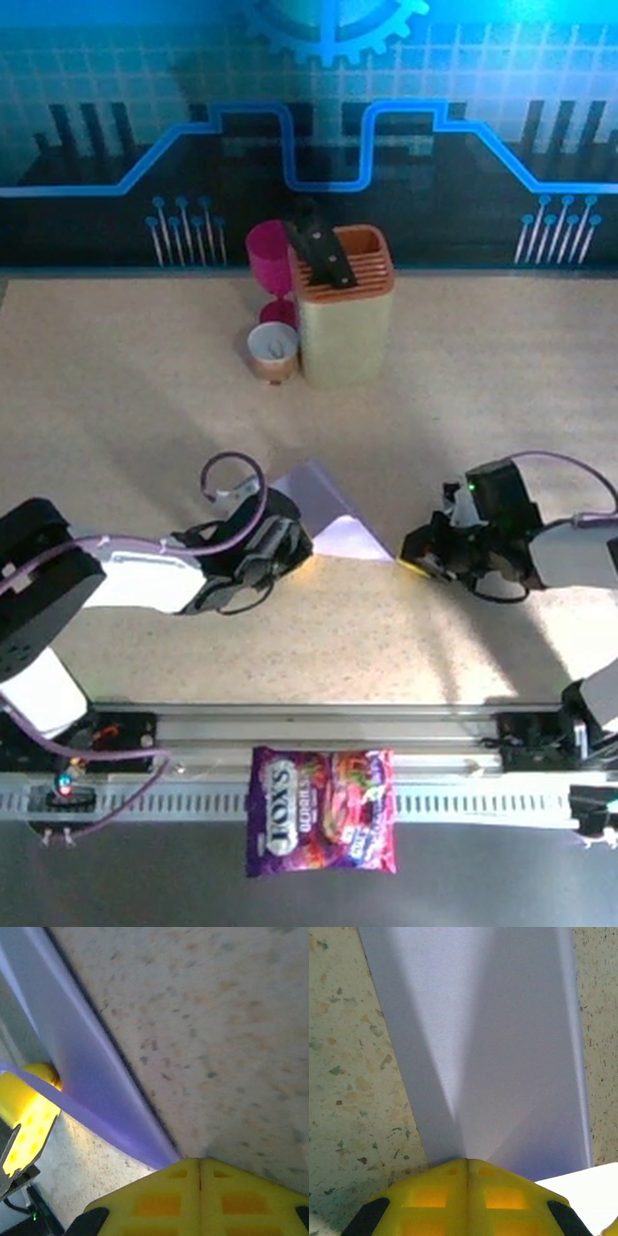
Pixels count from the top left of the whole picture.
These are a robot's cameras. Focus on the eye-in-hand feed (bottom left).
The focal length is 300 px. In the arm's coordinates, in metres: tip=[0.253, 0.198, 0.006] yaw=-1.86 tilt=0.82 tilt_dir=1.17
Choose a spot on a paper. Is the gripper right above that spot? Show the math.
Paper: at (57, 1035)
Where the gripper would land: (204, 1172)
Offset right in the image ≈ -0.110 m
Offset up in the image ≈ 0.022 m
Image right, in the arm's axes = (cos(yaw), sin(yaw)) = (cos(-1.86), sin(-1.86)) = (-0.285, -0.958)
Image up, in the arm's axes = (-sin(yaw), cos(yaw)) = (0.958, -0.285)
Move = offset right × image right + offset up × image up = -0.110 × (-0.285, -0.958) + 0.022 × (0.958, -0.285) = (0.052, 0.099) m
Target = tip + move = (0.253, 0.198) + (0.052, 0.099) = (0.305, 0.297) m
Length of the move = √(0.052² + 0.099²) = 0.112 m
Lined up (within 0.02 m)? 0.112 ≥ 0.02, so no
